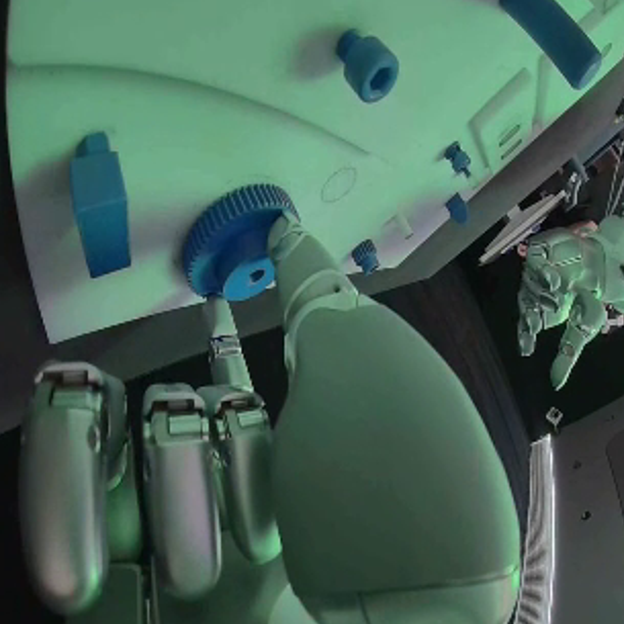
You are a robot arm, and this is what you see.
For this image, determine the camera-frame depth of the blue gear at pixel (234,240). approx. 0.116 metres
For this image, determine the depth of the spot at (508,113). approx. 0.153 metres
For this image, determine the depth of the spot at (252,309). approx. 0.248 metres
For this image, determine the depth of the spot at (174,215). approx. 0.100 metres
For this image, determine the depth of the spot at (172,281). approx. 0.134 metres
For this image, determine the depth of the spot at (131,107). approx. 0.058 metres
